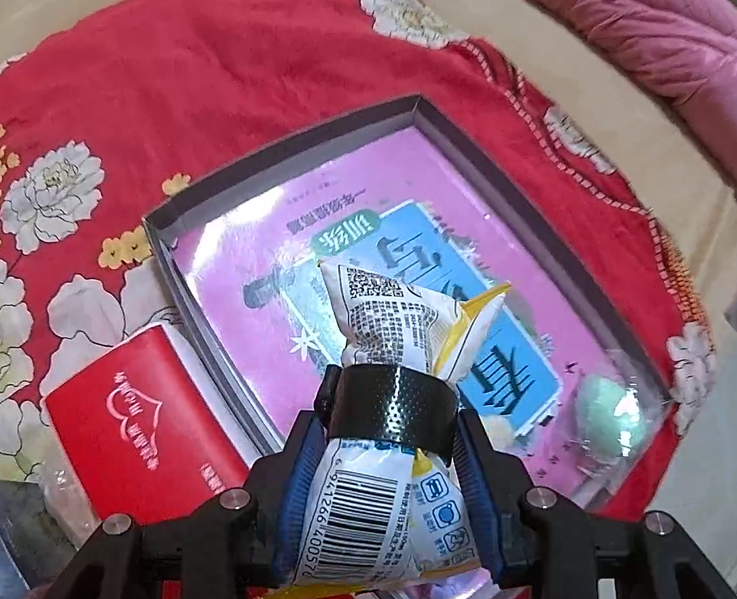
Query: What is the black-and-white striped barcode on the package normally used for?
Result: Scanning to identify the product.
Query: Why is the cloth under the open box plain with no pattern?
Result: It isn't plain; it has flowers on it.
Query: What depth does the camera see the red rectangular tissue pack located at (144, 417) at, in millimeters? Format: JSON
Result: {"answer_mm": 134}
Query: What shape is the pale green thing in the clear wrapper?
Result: It looks rounded, roughly like an egg.
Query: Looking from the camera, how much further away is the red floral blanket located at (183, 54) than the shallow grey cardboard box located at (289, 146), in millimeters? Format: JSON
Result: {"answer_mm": 55}
